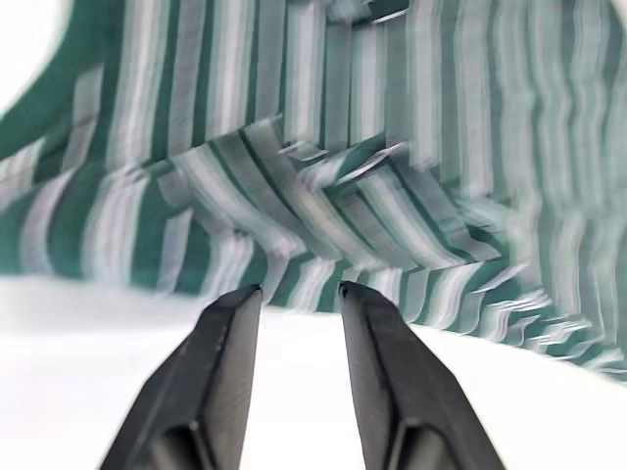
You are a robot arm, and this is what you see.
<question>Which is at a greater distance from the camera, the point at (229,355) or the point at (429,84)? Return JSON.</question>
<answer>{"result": "point at (429,84)"}</answer>
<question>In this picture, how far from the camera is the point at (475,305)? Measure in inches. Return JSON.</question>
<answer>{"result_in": 7.6}</answer>
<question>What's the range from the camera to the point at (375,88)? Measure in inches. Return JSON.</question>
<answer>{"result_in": 6.3}</answer>
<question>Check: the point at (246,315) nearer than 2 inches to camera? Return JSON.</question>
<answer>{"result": false}</answer>
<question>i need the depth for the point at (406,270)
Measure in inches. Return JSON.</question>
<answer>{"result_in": 6.8}</answer>
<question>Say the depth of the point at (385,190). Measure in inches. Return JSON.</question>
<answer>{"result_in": 6.4}</answer>
